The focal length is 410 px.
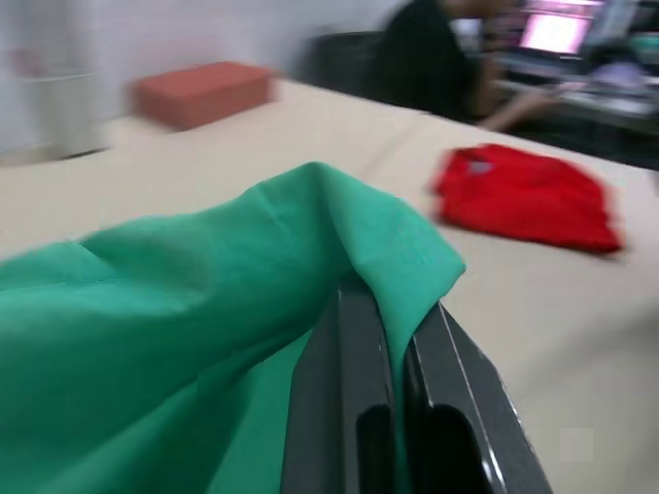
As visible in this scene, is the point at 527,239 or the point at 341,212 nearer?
the point at 341,212

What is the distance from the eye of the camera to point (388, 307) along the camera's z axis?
0.231 ft

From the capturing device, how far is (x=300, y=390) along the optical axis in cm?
6.1

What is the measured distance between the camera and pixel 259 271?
0.323ft

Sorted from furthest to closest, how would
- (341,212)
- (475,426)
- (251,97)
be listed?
(251,97) > (341,212) > (475,426)

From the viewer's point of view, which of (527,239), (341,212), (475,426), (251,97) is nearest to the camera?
(475,426)

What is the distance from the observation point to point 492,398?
61 mm

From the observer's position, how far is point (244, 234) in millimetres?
104

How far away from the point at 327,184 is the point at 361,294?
0.116 ft

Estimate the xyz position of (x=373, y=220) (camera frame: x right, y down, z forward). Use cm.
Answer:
(1.1, -0.5, 8.9)

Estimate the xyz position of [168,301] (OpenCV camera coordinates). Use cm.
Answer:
(-3.8, 1.4, 9.8)

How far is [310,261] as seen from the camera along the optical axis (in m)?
0.10

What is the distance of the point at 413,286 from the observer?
0.243 feet

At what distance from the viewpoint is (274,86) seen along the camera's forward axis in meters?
0.80

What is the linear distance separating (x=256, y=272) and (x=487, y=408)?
0.06 meters

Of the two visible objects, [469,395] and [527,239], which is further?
[527,239]

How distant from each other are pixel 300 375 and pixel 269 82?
799 mm

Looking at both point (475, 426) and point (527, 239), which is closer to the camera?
point (475, 426)

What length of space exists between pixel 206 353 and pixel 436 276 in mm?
59

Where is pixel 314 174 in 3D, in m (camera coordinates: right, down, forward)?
(-0.002, -0.018, 0.104)

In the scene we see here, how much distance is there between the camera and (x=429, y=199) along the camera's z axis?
1.701 feet
